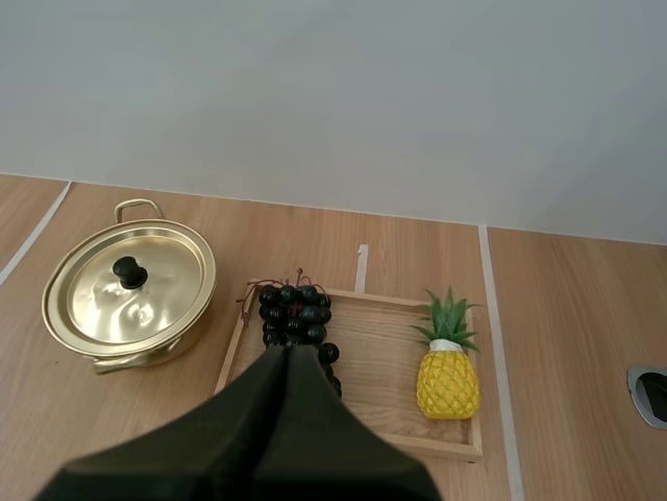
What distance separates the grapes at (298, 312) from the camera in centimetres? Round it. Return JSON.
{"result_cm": 43}
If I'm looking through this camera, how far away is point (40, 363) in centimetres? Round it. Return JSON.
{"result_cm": 43}
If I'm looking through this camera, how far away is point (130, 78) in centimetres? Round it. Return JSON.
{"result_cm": 45}
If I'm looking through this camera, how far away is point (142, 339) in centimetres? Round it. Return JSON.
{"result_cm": 38}
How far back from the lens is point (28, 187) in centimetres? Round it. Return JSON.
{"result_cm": 60}
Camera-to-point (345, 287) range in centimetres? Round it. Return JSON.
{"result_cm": 50}
